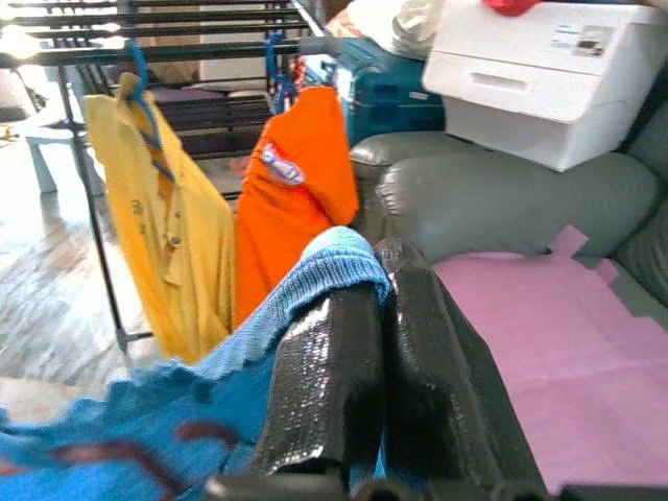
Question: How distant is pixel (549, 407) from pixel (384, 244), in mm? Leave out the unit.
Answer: 601

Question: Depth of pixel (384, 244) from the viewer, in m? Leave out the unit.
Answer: 0.087

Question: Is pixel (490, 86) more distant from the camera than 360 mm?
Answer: Yes

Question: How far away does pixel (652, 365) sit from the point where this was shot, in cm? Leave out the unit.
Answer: 64.6

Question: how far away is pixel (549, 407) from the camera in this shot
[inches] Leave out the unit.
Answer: 22.5

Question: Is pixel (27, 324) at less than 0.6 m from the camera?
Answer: No

